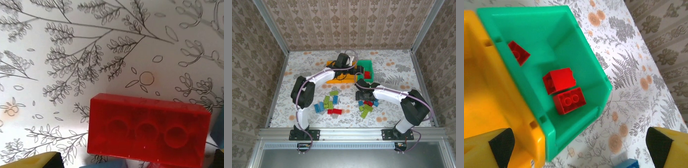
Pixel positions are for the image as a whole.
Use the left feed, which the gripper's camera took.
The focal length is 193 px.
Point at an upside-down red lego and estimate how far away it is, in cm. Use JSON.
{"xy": [147, 127], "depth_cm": 10.6}
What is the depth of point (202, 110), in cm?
10.6
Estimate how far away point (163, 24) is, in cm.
11.6
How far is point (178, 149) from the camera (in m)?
0.105
